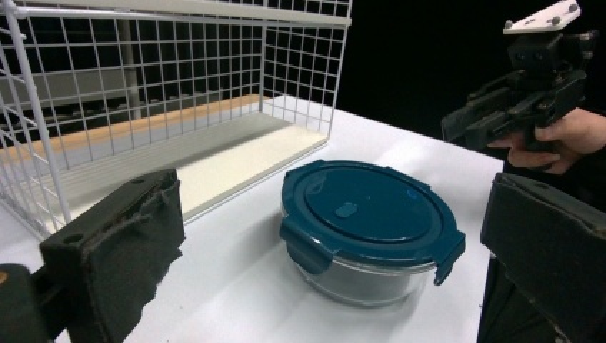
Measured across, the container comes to 142 millimetres.
